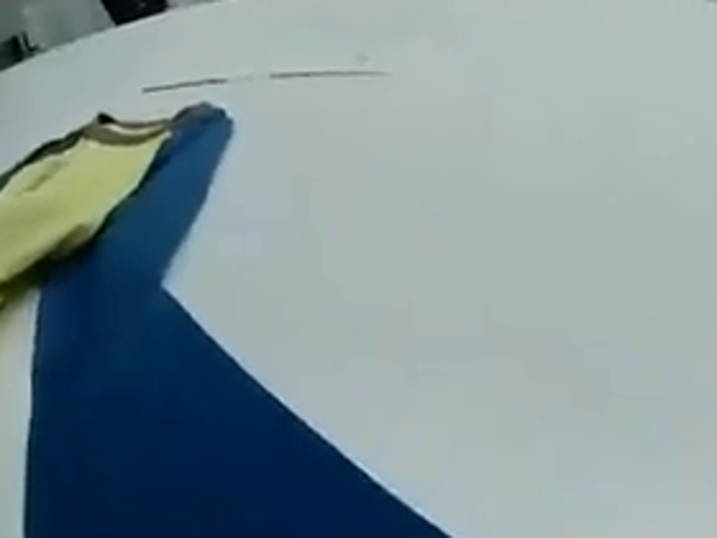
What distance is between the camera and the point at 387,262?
223 mm

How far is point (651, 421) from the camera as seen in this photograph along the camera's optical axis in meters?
0.14

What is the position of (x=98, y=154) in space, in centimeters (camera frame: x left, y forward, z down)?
(21.1, 39.0, -9.3)

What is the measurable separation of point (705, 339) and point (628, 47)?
1.336ft

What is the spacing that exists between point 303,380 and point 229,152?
217mm

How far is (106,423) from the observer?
6.95 inches

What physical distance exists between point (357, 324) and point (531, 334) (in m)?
0.06

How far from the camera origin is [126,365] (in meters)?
0.20

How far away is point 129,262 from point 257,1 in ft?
2.95

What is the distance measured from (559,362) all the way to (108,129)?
0.42m

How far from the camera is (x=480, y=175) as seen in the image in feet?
0.88

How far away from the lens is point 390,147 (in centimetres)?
31.2

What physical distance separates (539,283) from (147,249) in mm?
187

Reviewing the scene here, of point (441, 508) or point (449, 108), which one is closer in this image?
point (441, 508)

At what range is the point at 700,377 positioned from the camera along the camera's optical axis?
146mm

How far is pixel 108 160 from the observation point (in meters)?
0.38

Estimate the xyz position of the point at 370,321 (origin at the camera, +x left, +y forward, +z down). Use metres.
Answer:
(-0.004, 0.197, 0.019)

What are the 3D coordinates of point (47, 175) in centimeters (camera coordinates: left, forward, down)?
(25.9, 38.6, -8.1)

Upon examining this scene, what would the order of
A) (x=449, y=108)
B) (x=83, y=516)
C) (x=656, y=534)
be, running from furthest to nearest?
(x=449, y=108), (x=83, y=516), (x=656, y=534)

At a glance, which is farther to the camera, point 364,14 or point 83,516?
point 364,14

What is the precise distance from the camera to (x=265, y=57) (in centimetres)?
55.0

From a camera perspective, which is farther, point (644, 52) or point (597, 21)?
point (597, 21)

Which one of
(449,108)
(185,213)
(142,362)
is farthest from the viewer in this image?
(449,108)
